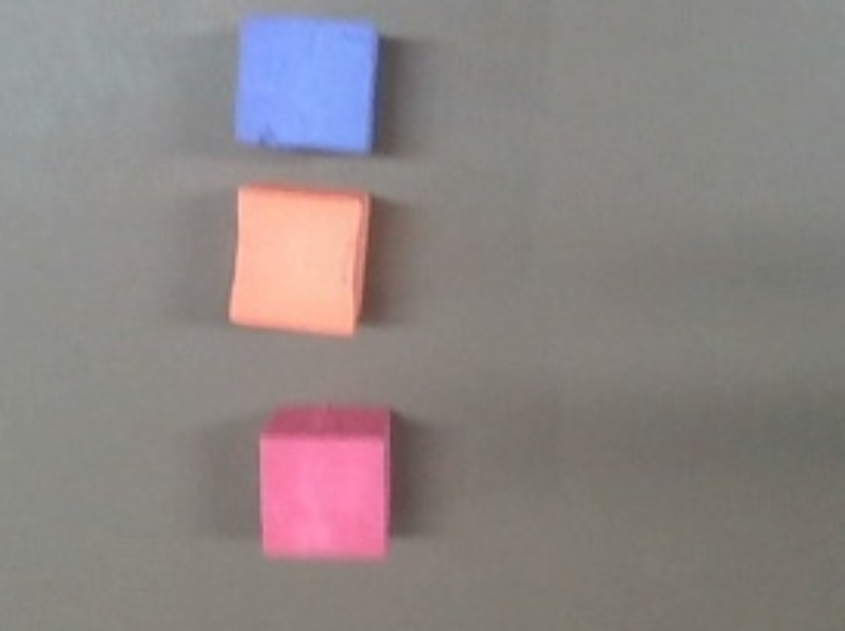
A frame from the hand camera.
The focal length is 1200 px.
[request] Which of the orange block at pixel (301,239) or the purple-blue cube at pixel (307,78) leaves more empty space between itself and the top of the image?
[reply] the orange block
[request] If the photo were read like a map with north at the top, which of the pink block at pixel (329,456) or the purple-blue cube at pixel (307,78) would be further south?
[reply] the pink block
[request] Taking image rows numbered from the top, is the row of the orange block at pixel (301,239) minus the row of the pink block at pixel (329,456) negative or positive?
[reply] negative
